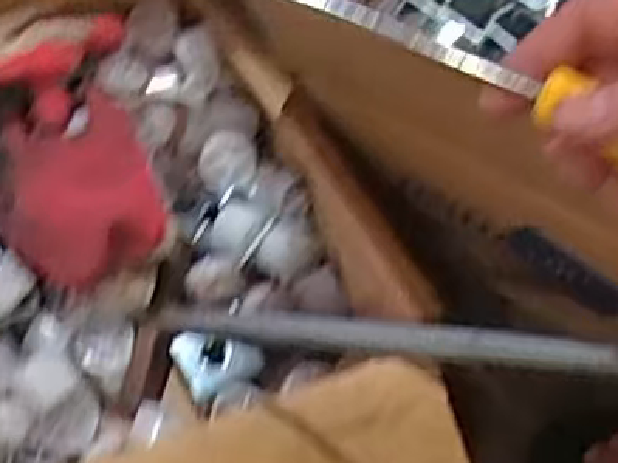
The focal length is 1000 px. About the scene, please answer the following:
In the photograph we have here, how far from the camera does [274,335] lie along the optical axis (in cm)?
55.2

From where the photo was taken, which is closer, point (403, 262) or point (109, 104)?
point (403, 262)

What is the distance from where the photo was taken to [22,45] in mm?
606

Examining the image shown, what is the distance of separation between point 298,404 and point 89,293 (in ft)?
0.512

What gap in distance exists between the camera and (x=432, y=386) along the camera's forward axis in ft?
1.655

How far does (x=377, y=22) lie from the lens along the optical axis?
13.42 inches

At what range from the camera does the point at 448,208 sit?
57.6 centimetres

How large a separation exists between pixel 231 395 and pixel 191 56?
0.763ft

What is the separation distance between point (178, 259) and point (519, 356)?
21.9 cm

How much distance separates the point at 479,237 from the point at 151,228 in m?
0.189

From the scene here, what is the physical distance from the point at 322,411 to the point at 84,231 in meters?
0.172

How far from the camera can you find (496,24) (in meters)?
0.600

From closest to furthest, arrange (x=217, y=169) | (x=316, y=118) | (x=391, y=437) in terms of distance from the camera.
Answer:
(x=391, y=437) → (x=316, y=118) → (x=217, y=169)

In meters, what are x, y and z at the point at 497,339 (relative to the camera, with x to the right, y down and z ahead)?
(0.088, 0.051, 0.476)

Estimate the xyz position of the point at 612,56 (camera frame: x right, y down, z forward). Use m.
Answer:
(0.098, -0.057, 0.332)

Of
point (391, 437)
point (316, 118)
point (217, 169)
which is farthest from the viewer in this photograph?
point (217, 169)

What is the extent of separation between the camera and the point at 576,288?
1.822ft

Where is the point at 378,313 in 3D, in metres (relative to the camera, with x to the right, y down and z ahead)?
(0.037, 0.044, 0.541)

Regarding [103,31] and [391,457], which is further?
[103,31]

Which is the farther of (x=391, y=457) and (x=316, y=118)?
(x=316, y=118)

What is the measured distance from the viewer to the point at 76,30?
0.638m

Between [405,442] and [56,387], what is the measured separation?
20.6cm

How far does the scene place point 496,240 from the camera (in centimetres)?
57.8
